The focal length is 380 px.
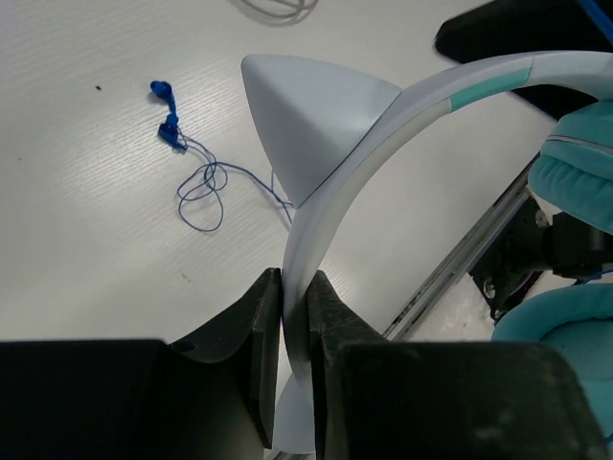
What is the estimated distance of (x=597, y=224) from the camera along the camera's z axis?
0.388ft

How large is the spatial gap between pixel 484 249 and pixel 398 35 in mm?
320

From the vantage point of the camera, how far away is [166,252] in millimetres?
340

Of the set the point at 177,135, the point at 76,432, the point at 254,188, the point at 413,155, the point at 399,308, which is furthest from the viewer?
the point at 413,155

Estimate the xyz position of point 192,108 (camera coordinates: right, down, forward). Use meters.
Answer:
(-0.115, -0.124, 0.365)

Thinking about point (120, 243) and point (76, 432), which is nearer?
point (76, 432)

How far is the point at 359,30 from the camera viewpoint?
1.565 feet

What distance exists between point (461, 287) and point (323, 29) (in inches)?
14.80

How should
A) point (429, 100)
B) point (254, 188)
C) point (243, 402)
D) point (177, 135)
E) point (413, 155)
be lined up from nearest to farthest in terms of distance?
1. point (243, 402)
2. point (429, 100)
3. point (177, 135)
4. point (254, 188)
5. point (413, 155)

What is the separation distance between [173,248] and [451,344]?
1.111 ft

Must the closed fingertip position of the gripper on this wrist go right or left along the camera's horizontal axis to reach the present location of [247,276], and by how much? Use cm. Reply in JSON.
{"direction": "left", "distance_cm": 5.6}

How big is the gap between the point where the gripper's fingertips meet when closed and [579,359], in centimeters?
12.6

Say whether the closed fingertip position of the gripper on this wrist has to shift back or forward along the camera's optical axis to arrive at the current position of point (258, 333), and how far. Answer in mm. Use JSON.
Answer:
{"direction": "back", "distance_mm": 64}

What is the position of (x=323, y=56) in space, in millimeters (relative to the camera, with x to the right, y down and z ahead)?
(17, -214, 446)

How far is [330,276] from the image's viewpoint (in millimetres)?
417

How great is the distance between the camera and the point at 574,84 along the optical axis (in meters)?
0.108

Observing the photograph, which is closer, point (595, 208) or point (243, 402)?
point (243, 402)

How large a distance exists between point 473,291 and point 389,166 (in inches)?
8.36

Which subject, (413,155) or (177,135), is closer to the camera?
(177,135)

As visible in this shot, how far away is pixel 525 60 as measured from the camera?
0.330 ft

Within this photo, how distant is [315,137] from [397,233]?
37.5 centimetres

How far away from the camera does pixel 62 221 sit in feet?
0.999

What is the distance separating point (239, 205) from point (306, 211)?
270mm

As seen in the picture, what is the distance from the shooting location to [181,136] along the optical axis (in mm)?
358

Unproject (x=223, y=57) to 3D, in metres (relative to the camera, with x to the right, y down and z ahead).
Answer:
(-0.089, -0.184, 0.386)

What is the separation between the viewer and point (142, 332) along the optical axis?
32.4 cm

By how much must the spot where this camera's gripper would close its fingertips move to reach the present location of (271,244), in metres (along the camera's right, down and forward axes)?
(-0.033, -0.006, 0.240)
